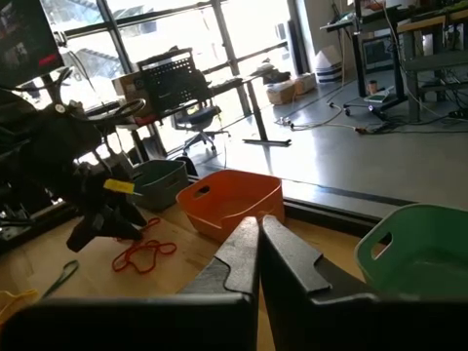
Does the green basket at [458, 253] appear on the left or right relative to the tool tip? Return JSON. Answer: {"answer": "right"}
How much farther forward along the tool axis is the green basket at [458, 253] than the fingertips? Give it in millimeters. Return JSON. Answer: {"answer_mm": 136}
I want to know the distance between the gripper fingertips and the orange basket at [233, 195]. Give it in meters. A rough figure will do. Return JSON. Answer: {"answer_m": 0.41}
